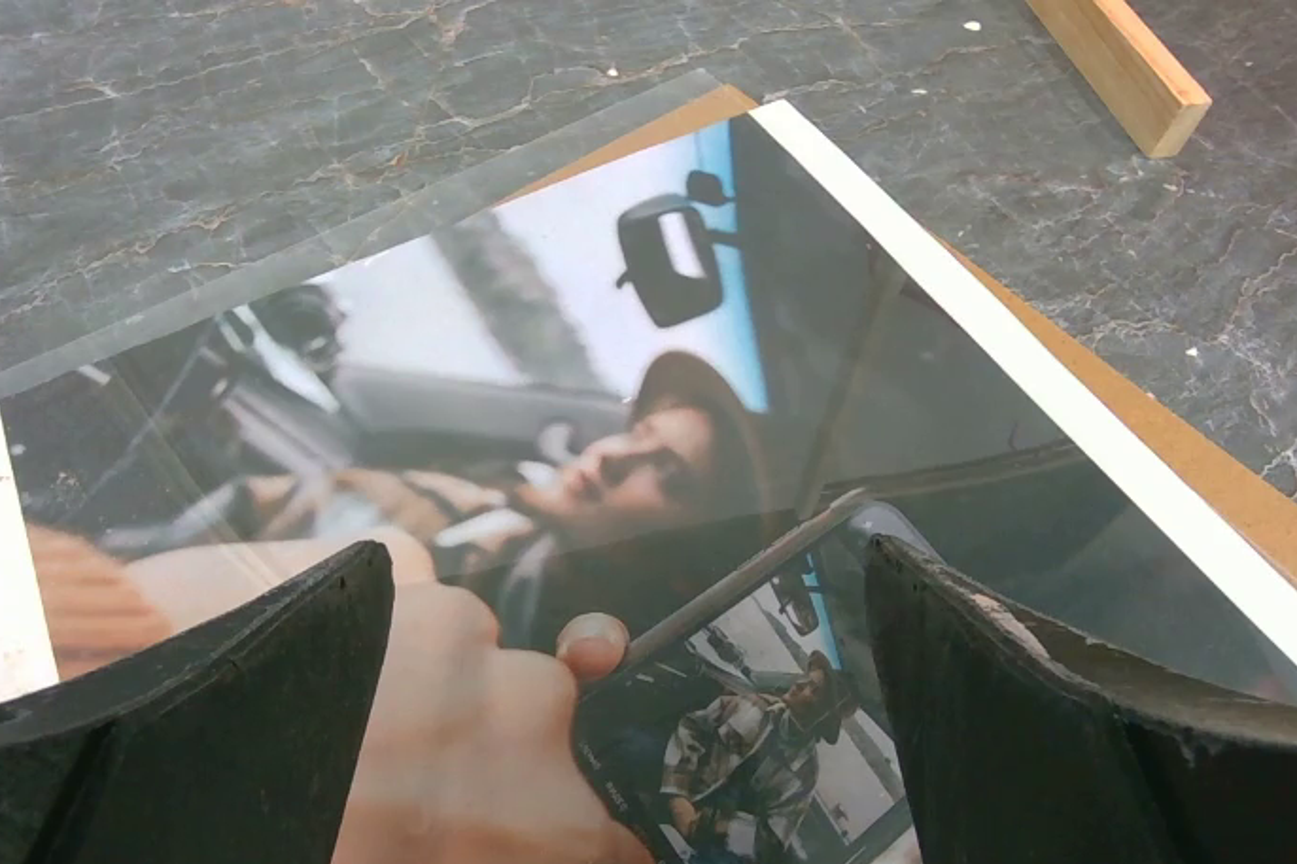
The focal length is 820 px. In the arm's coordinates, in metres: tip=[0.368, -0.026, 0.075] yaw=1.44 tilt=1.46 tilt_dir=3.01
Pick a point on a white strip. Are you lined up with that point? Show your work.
White strip: pixel (14, 653)
Where the gripper would land if lowered straight down: (634, 669)
Offset right in the image ≈ -0.156 m
Offset up in the image ≈ 0.005 m
Image right, in the arm's axes = (cos(yaw), sin(yaw)) = (cos(1.44), sin(1.44)) = (0.130, 0.991)
Image up, in the arm's axes = (-sin(yaw), cos(yaw)) = (-0.991, 0.130)
Move = offset right * image right + offset up * image up = -0.156 * (0.130, 0.991) + 0.005 * (-0.991, 0.130) = (-0.025, -0.154) m
Goal = tip + move = (0.368, -0.026) + (-0.025, -0.154) = (0.343, -0.180) m
Length of the move = sqrt((-0.025)^2 + (-0.154)^2) = 0.156 m
Lined up (within 0.02 m)? 0.156 >= 0.02, so no
